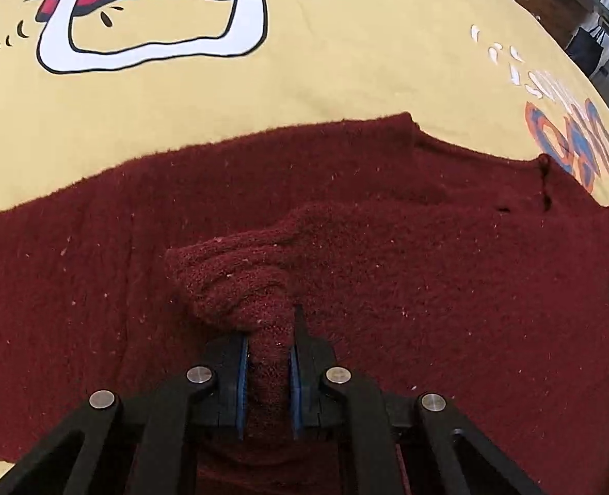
Input: Of point (418, 99) and point (140, 264), which one is farther from the camera?
Output: Farther: point (418, 99)
Input: Compute the depth of the dark red fuzzy sweater at (30, 274) in camera coordinates. Round it.
Output: Approximately 12cm.
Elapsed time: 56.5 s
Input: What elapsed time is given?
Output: 56.5 s
Input: Give me the range from the camera to point (407, 101). Round it.
Output: Depth: 23cm.
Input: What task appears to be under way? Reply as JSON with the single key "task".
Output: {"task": "gripping and folding or moving a dark red garment"}
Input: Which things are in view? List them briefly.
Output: dark red garment, yellow printed cloth, black gripper fingers
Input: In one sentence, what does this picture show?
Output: A two-fingered black gripper pinches a fold of dark red fuzzy fabric that lies on a yellow printed cloth.
Input: Find out if the yellow printed cloth at (314, 73) is farther than 9cm from the camera
Return a boolean.
Output: true
